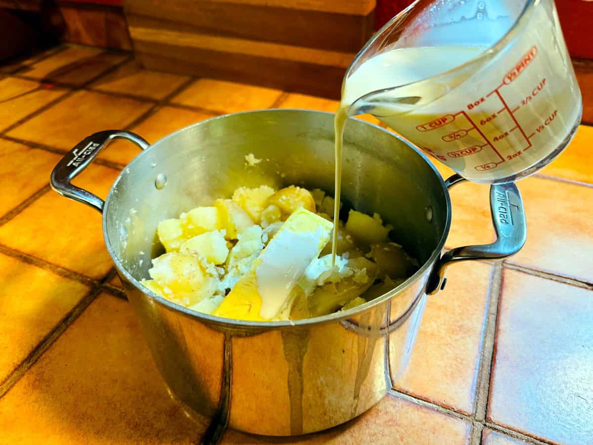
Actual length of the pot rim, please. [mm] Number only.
189

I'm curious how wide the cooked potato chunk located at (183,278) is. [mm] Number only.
36

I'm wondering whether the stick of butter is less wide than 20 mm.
No

